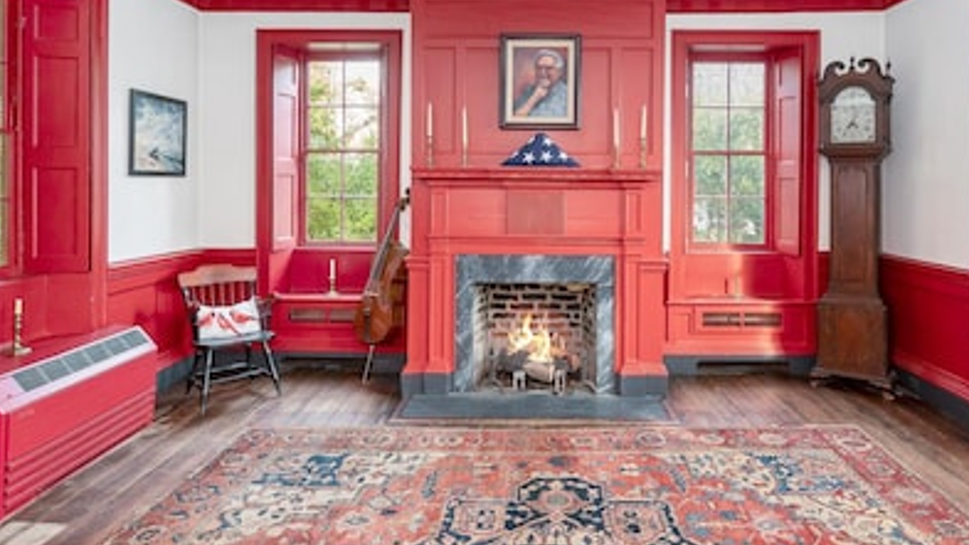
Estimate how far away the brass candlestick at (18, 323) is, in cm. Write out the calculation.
Endpoints: (14, 300), (21, 356)
Actual size ≈ 31.9 cm
Size in pixels = √((21 − 14)² + (356 − 300)²) = 56 px
Focal length ≈ 640 px
Distance = focal length × actual size ÷ size in pixels = 640 × 31.9 ÷ 56 = 364.6 cm
